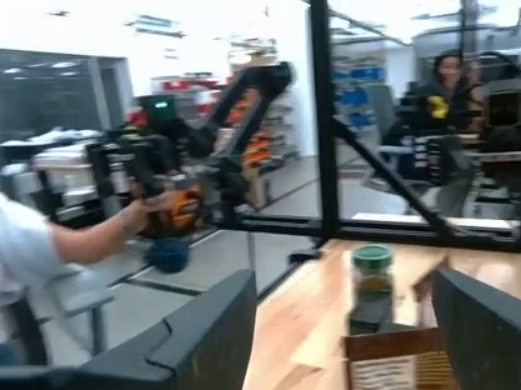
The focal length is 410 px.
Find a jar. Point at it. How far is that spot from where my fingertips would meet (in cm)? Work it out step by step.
Where the fingertips would meet: at (347, 292), depth ≈ 10.9 cm
Jar: at (372, 256), depth ≈ 42.6 cm
Ahead = object depth − fingertip depth = 42.6 − 10.9 = 31.7 cm
Right of the fingertips ≈ 5.7 cm
Down from the fingertips ≈ 1.6 cm
Distance = √(ahead² + right² + down²) = √(31.7² + 5.7² + 1.6²) = 32.2 cm
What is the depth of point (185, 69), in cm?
439.9
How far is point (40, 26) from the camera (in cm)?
346.2
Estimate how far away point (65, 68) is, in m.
3.565
